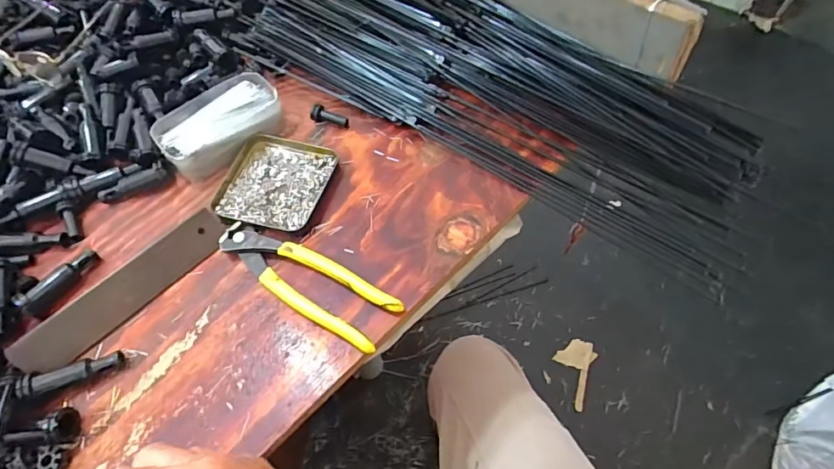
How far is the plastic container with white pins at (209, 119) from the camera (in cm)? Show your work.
Edge pixels: (166, 158), (276, 89)
Physical size across the view ≈ 12.9 cm
Size in the image = √((276 − 166)² + (158 − 89)²) = 130 px
Focal length ≈ 480 px
Distance from the camera = focal length × physical size ÷ size in the image = 480 × 12.9 ÷ 130 = 47.6 cm
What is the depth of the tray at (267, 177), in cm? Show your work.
Edge pixels: (212, 206), (338, 158)
Physical size across the view ≈ 12.7 cm
Size in the image = √((338 − 212)² + (206 − 158)²) = 135 px
Distance from the camera = focal length × physical size ÷ size in the image = 480 × 12.7 ÷ 135 = 45.2 cm
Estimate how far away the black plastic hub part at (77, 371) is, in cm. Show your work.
Edge pixels: (14, 390), (126, 358)
Physical size across the view ≈ 8.6 cm
Size in the image = √((126 − 14)² + (390 − 358)²) = 116 px
Distance from the camera = focal length × physical size ÷ size in the image = 480 × 8.6 ÷ 116 = 35.6 cm
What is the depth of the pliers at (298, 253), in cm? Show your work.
Edge pixels: (219, 248), (372, 343)
Physical size across the view ≈ 14.7 cm
Size in the image = √((372 − 219)² + (343 − 248)²) = 180 px
Distance from the camera = focal length × physical size ÷ size in the image = 480 × 14.7 ÷ 180 = 39.2 cm
